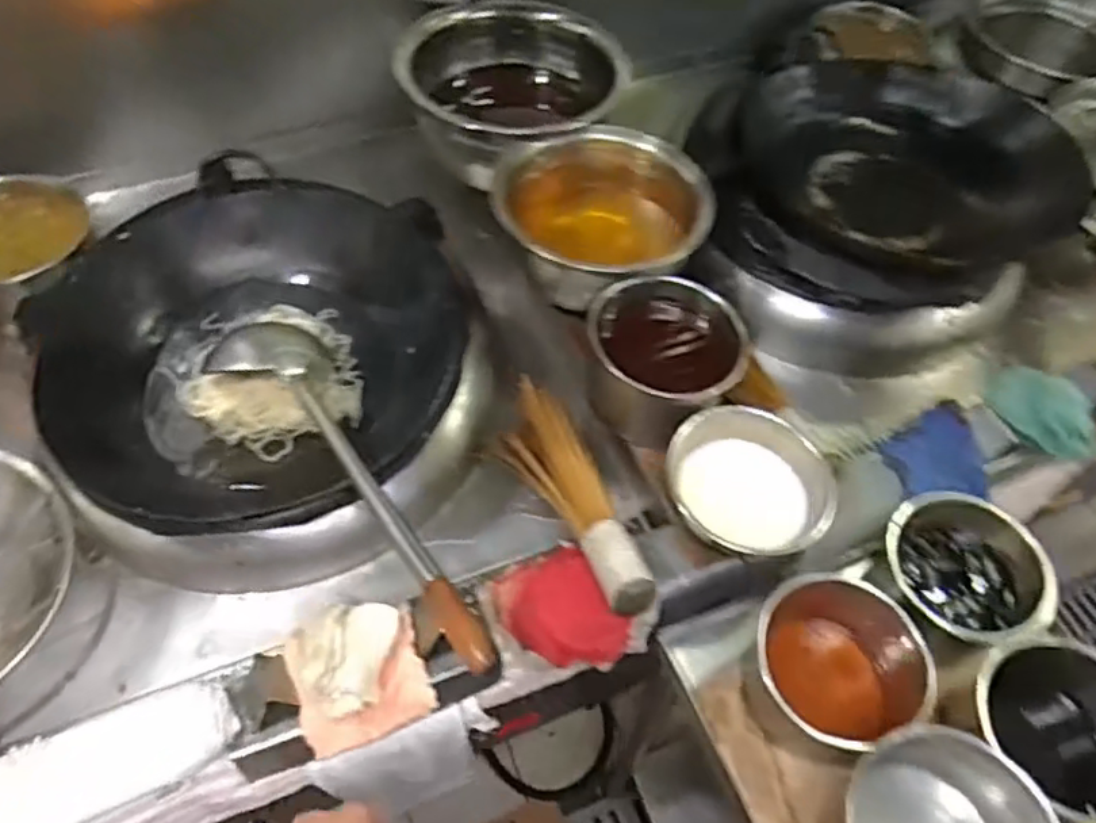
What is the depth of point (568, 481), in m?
0.82
